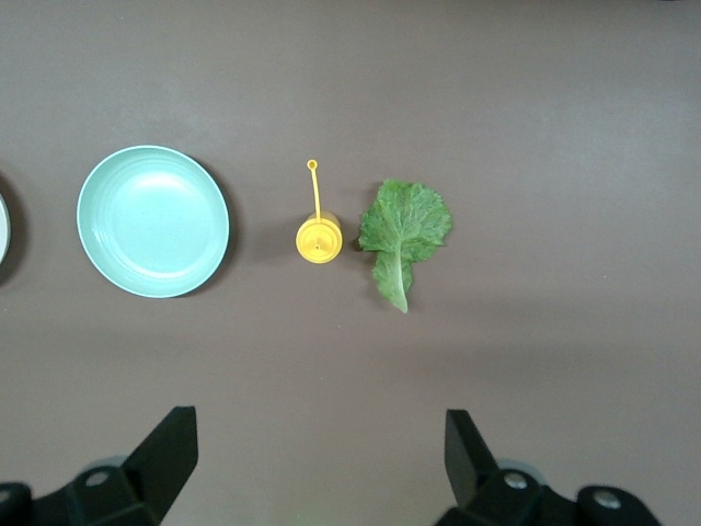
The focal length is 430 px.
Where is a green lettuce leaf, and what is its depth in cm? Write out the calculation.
Position in the image: (408, 221)
Edge pixels: (375, 281), (426, 186)
Apparent span = √((426 - 375)² + (281 - 186)²) = 108 px
Physical span ≈ 14.4 cm
Distance from the camera = focal length · physical span / apparent span = 430 · 14.4 / 108 = 57.3 cm
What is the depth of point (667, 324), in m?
0.607
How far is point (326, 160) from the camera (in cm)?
56.6
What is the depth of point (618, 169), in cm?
56.9
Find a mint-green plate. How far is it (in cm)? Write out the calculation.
Position in the image: (151, 208)
Edge pixels: (152, 146), (152, 297)
Apparent span = 297 - 146 = 151 px
Physical span ≈ 19.9 cm
Distance from the camera = focal length · physical span / apparent span = 430 · 19.9 / 151 = 56.7 cm
